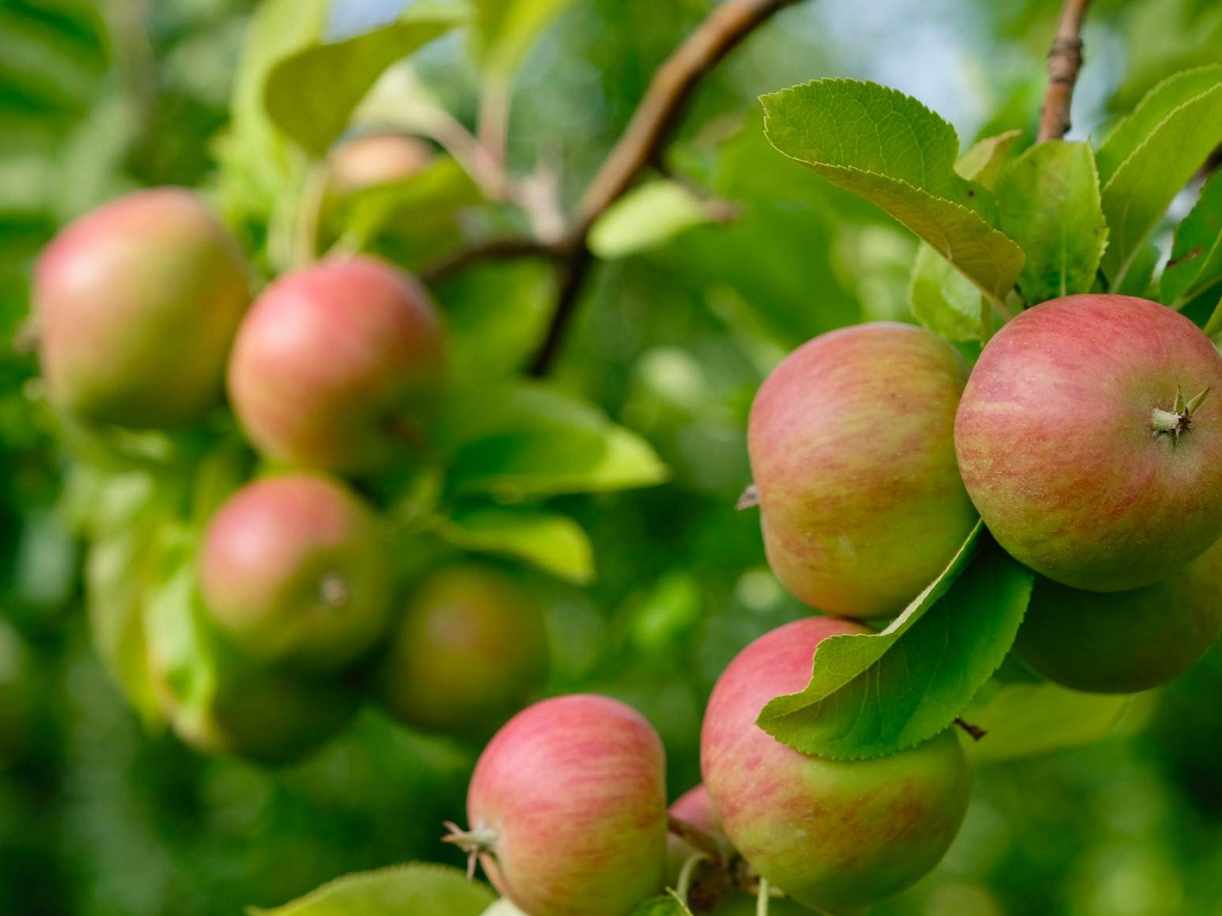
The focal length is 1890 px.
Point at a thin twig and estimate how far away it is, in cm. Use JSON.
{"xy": [1077, 20], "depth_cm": 49.0}
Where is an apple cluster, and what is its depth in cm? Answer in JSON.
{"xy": [864, 546], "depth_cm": 44.3}
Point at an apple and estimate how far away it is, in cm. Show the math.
Location: (1102, 440)
Opposite edges: (1019, 315), (1186, 563)
Size in the image = sqrt((1186 - 1019)**2 + (563 - 315)**2) = 299 px
Actual size ~ 6.4 cm
Distance = focal length * actual size / size in the image = 1890 * 6.4 / 299 = 40.5 cm
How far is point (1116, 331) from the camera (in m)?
0.410
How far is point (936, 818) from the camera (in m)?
0.439
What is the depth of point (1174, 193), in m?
0.460
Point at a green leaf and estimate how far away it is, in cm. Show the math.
Location: (908, 666)
Opposite edges: (791, 746), (1030, 572)
Size in the image = sqrt((1030 - 791)**2 + (746 - 572)**2) = 296 px
Actual size ~ 6.7 cm
Distance = focal length * actual size / size in the image = 1890 * 6.7 / 296 = 42.8 cm
